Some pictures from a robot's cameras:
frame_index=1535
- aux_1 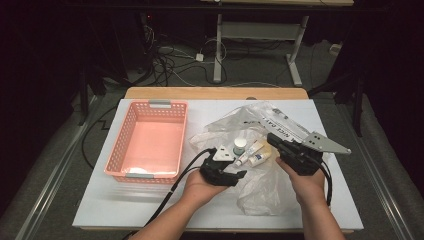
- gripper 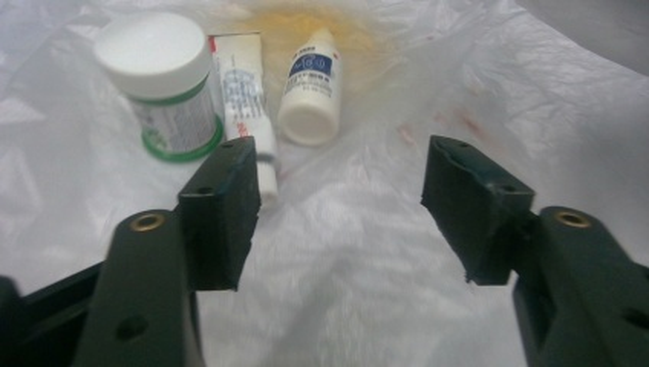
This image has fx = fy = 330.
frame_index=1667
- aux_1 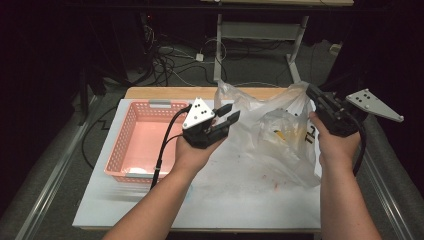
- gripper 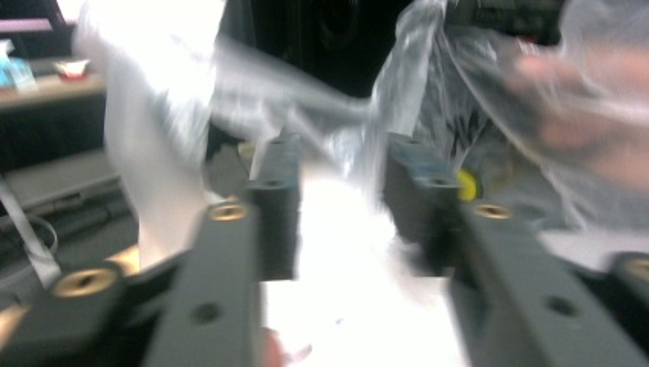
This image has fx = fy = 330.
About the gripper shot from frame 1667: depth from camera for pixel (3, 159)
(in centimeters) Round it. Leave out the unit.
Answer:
125
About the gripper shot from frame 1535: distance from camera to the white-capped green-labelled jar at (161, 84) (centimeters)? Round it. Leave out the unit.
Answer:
12
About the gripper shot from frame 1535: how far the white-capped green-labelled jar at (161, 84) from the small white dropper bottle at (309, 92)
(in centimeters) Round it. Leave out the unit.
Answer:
7
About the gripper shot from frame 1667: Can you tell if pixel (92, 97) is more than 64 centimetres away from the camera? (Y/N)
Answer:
Y
